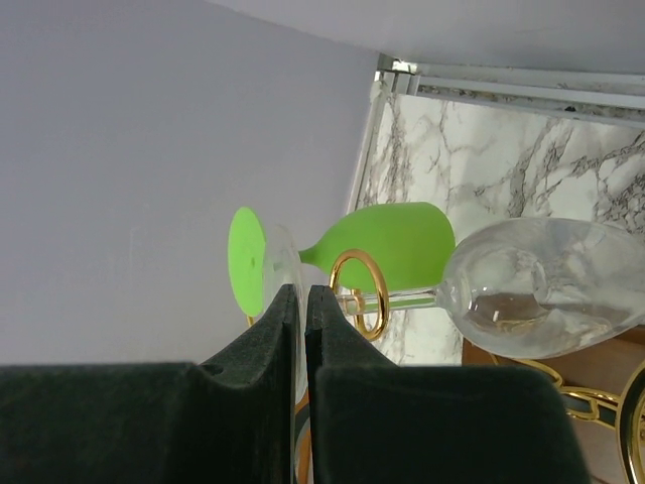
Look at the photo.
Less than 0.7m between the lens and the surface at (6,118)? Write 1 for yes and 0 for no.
1
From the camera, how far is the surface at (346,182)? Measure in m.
around 0.587m
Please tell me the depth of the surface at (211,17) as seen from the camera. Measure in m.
around 0.415m
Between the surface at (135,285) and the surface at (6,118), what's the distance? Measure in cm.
around 21.4cm
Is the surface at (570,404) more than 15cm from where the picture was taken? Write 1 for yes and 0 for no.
1
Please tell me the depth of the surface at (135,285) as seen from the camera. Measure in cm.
around 48.0cm
